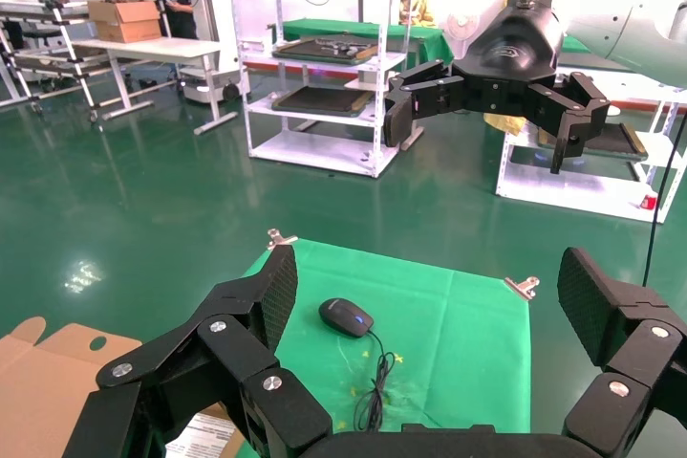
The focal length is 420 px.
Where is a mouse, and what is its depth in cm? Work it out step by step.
Position in the image: (346, 318)
Edges: (337, 330), (353, 303)
Size in the image = sqrt((353 - 337)^2 + (330 - 303)^2) = 31 px
True size ≈ 5.0 cm
Depth = focal length * true size / size in the image = 420 * 5.0 / 31 = 67.7 cm
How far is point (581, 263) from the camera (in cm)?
14.1
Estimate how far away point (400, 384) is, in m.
0.619
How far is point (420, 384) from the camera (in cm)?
62.1
